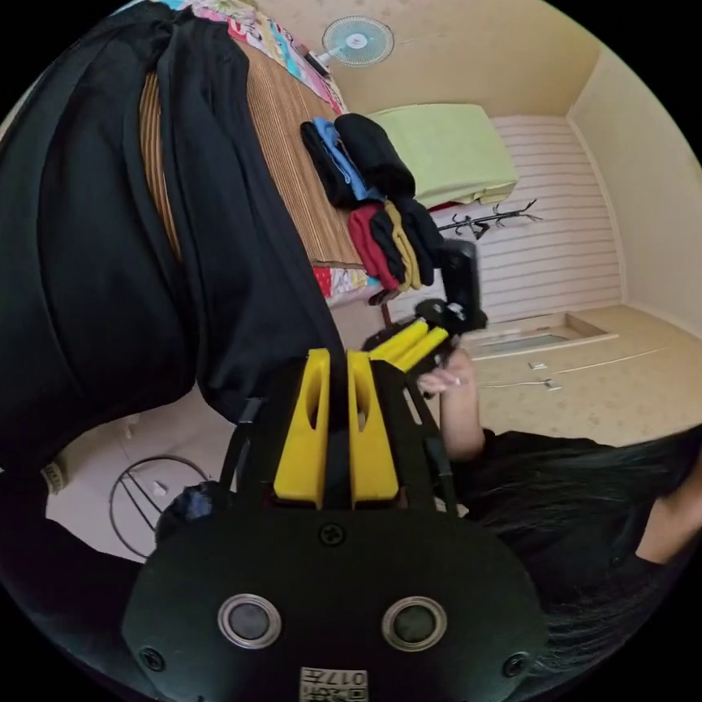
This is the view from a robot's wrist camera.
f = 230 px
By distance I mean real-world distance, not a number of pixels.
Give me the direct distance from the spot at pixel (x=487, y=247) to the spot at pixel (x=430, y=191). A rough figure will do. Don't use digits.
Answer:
three feet
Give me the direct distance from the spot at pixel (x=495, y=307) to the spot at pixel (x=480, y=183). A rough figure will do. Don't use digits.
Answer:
four feet
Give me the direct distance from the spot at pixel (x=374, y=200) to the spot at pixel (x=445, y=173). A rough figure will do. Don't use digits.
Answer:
five feet
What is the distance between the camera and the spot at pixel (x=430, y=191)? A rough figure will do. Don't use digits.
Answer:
five feet
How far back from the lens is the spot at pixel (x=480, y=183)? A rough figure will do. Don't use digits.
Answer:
four feet
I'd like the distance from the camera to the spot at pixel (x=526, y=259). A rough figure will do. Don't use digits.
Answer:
six feet
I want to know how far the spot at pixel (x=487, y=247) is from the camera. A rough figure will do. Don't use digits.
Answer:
six feet
